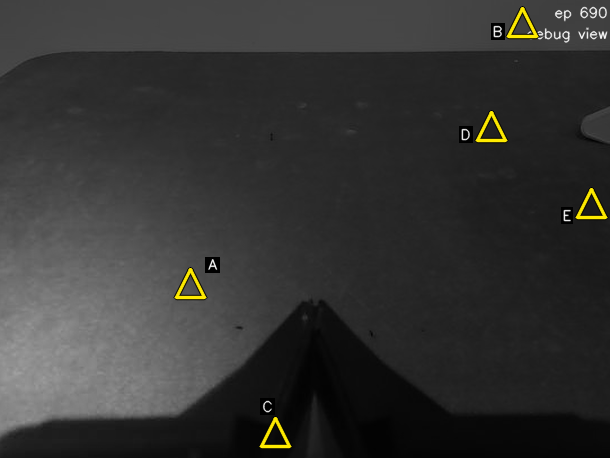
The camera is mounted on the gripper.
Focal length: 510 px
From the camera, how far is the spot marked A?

Roughly 30.9 cm.

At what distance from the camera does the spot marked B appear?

The spot marked B sits about 68.0 cm away.

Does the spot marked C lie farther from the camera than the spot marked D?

No.

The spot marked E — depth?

About 38.1 cm from the camera.

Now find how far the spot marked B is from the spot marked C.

Estimated: 73.7 cm.

